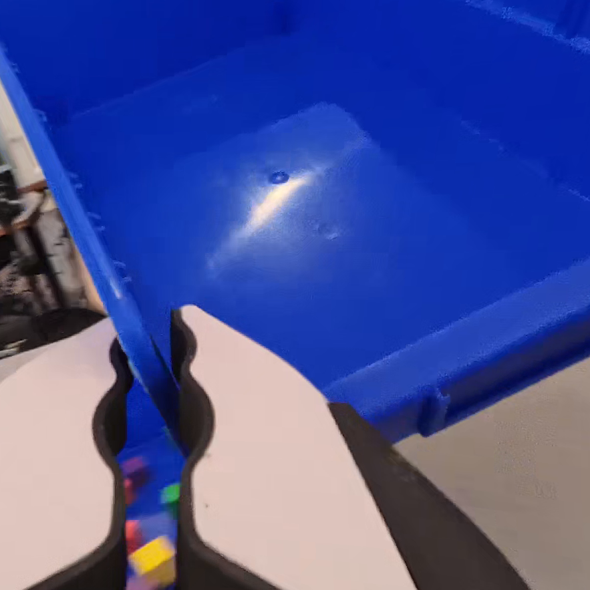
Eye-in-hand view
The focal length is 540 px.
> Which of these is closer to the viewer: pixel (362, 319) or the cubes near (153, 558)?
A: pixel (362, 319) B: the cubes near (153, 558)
A
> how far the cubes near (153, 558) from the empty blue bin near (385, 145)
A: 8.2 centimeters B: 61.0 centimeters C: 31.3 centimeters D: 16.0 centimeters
C
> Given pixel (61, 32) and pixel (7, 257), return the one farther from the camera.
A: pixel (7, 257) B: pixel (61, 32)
A
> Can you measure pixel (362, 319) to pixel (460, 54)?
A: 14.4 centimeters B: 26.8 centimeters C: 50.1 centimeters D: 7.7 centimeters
A
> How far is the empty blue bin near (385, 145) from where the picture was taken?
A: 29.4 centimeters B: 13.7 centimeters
A
